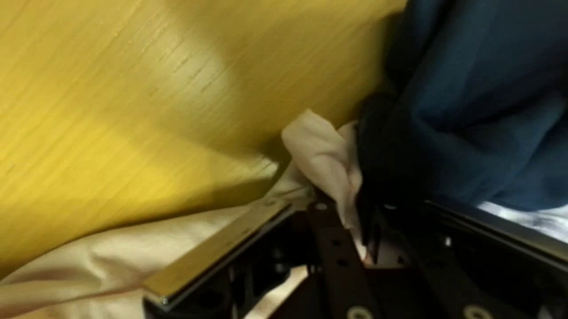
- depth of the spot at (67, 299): 0.181 metres
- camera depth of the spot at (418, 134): 0.138 metres
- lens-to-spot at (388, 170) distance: 0.146 metres
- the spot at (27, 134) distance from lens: 0.158 metres
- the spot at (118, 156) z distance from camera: 0.169 metres
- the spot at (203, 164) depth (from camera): 0.176 metres
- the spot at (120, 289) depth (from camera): 0.182 metres
